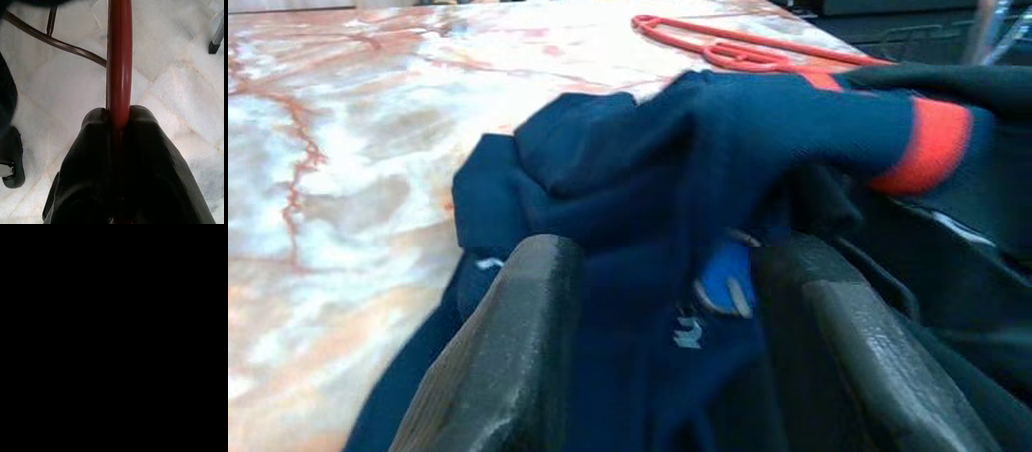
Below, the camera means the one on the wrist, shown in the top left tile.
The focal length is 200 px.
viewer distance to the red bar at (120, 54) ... 0.07 meters
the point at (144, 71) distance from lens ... 0.65 meters
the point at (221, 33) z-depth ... 0.60 meters
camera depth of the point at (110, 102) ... 0.08 meters
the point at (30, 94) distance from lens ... 0.62 meters
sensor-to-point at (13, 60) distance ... 0.63 meters
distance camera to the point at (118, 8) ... 0.08 meters
